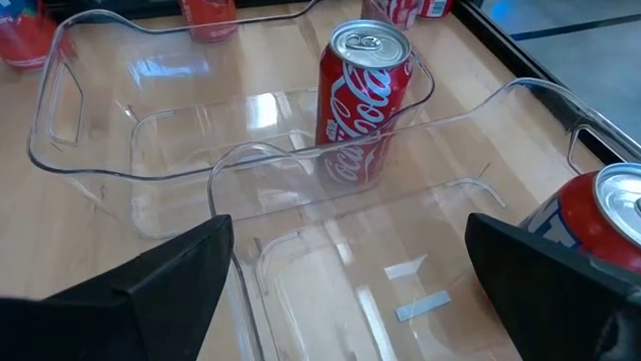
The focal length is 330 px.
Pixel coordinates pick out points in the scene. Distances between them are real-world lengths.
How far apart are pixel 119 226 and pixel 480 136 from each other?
1.170 ft

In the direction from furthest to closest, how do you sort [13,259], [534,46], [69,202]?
[534,46] > [69,202] > [13,259]

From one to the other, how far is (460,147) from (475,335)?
182 mm

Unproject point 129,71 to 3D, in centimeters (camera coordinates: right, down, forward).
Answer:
(-22.2, -12.7, 38.4)

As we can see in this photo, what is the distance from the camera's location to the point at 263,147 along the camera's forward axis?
12.82 inches

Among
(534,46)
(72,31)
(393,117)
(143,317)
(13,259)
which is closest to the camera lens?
(143,317)

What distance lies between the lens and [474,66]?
0.422 meters

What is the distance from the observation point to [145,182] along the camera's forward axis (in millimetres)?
296

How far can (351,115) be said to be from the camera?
0.750 feet

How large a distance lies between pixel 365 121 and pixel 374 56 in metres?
0.044

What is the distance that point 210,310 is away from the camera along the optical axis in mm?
91

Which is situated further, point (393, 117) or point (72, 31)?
point (72, 31)

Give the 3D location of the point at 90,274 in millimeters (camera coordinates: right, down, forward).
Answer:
(-174, 71, 247)

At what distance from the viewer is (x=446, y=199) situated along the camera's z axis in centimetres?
30.2

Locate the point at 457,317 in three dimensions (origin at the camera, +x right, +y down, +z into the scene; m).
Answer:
(0.102, 0.102, 0.243)

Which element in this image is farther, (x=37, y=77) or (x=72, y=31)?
(x=72, y=31)

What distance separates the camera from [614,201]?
0.510ft

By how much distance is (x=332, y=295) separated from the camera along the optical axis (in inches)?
9.76

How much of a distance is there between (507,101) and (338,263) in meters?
0.286

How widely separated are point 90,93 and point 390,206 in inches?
13.45

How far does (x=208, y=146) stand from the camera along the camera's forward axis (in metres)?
0.324

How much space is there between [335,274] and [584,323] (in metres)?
0.201
